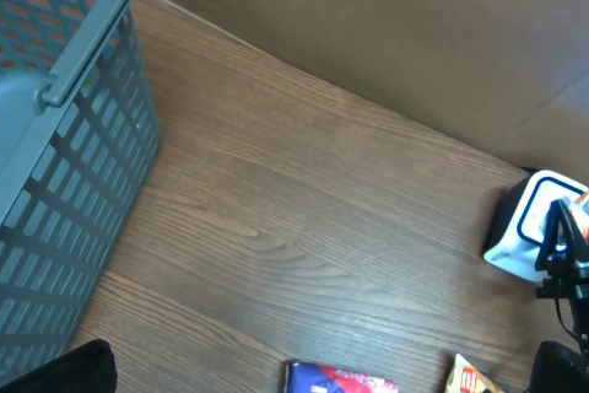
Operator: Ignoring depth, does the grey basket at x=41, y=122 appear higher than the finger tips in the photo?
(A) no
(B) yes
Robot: (B)
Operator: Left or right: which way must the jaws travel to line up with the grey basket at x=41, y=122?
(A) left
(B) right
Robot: (A)
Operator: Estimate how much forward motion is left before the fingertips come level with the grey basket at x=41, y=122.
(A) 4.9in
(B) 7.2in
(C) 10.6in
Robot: (B)
